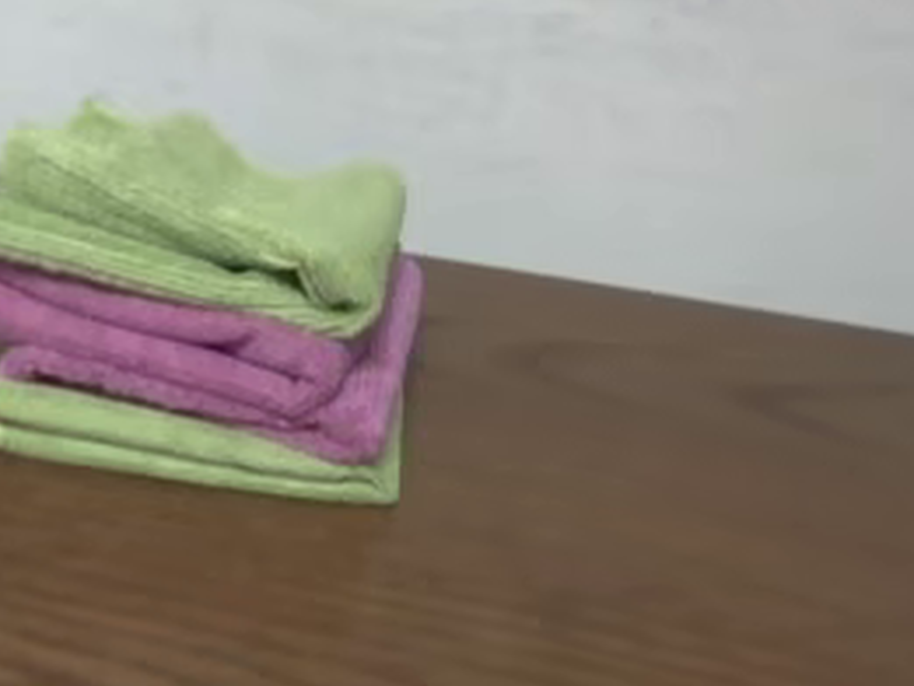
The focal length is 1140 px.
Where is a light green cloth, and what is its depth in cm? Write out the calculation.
Position in the image: (131, 208)
Edges: (2, 166), (395, 257)
Size in the image = √((395 − 2)² + (257 − 166)²) = 403 px
True size ≈ 14.3 cm
Depth = focal length × true size ÷ size in the image = 1140 × 14.3 ÷ 403 = 40.5 cm
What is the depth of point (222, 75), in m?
0.637
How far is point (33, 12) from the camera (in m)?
0.631
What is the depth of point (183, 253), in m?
0.395
